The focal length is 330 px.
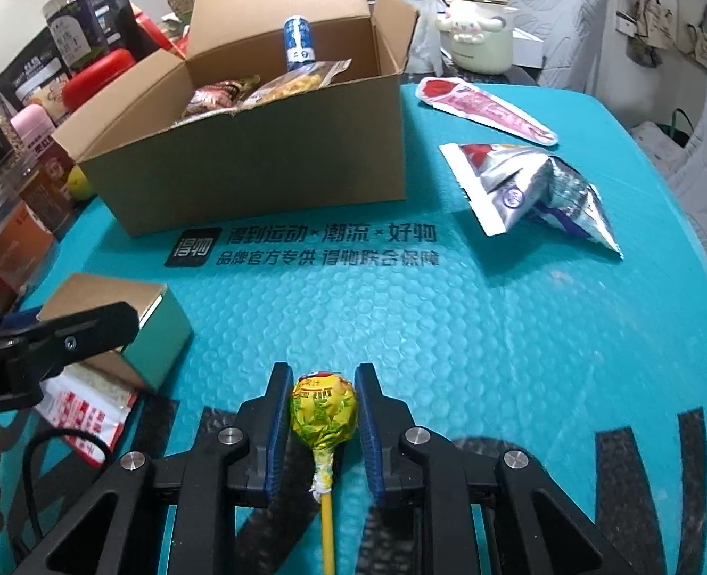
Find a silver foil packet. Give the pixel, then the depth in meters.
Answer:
[537,187], 0.146 meters

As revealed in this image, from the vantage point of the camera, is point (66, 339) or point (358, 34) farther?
point (358, 34)

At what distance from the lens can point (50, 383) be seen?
142 mm

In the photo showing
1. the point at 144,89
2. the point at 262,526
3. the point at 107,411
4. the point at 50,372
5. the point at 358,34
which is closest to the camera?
the point at 50,372

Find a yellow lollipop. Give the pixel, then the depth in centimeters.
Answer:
(325, 407), 9.8 centimeters

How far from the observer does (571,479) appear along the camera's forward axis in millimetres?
97

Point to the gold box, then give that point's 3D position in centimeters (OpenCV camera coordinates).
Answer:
(101, 291), at (-13.4, 0.3, 13.8)

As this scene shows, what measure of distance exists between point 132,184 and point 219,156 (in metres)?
0.078

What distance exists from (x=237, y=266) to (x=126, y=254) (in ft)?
0.383

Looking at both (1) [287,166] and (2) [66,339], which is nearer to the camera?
(2) [66,339]

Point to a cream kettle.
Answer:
(480,23)

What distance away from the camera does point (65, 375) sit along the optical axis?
0.143 meters

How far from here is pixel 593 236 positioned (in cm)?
15.7

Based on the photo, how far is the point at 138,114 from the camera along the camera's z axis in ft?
0.752

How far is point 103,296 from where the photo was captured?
5.33 inches

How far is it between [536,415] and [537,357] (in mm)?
28

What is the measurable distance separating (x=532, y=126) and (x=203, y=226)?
0.293 m

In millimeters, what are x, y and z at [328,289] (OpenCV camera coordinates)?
(-13, 1, 172)

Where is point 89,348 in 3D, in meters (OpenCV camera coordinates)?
(-0.098, 0.023, 0.092)

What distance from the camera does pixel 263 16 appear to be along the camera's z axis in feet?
0.906

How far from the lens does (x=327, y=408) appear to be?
99mm

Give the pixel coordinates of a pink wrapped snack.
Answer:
[484,108]
